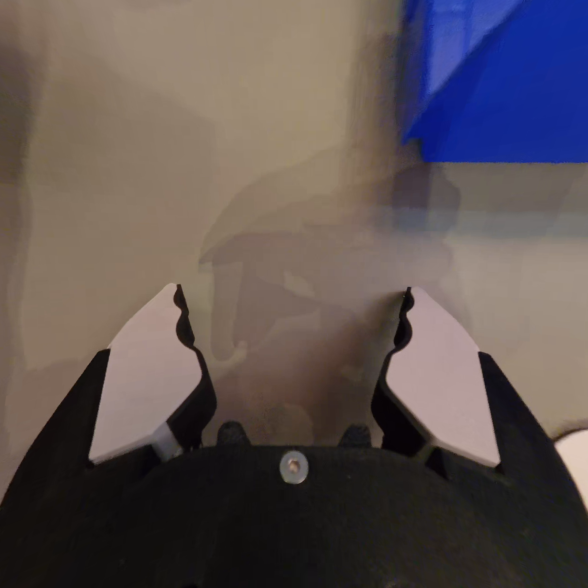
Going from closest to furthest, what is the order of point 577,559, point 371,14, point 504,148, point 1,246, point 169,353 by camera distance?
point 577,559
point 169,353
point 504,148
point 371,14
point 1,246

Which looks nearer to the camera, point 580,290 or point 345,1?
point 580,290

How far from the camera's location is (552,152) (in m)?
0.121

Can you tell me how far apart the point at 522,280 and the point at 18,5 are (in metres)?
0.384

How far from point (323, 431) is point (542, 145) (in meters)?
0.182

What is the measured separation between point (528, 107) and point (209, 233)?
158 millimetres

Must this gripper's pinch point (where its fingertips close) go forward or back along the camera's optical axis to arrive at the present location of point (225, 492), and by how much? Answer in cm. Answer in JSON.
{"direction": "back", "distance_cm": 9.8}

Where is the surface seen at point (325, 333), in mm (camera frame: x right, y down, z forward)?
(19, 23, 146)

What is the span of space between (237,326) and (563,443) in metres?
0.183

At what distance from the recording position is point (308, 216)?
15.0 centimetres

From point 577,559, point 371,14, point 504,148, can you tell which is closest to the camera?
point 577,559

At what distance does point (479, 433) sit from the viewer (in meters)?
0.060

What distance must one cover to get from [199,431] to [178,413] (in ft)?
0.045

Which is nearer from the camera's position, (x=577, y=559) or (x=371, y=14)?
(x=577, y=559)

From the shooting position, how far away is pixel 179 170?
0.161 m

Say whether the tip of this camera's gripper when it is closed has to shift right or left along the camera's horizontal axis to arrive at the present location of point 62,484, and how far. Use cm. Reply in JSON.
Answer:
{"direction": "left", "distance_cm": 4.7}

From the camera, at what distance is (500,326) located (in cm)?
13.5

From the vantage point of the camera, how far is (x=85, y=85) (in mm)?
170

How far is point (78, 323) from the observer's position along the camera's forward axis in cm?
16.4

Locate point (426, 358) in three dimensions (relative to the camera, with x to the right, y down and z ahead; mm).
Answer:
(43, 21, 80)

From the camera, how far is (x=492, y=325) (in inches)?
5.33

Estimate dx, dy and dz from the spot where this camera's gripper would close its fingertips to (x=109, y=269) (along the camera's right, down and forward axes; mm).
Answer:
(-122, -9, 19)

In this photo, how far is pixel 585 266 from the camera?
13.1cm

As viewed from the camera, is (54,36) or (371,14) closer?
(371,14)

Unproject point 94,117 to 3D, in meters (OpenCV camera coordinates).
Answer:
(-0.137, -0.121, 0.169)

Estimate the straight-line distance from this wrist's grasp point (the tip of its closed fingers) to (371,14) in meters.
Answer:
0.168
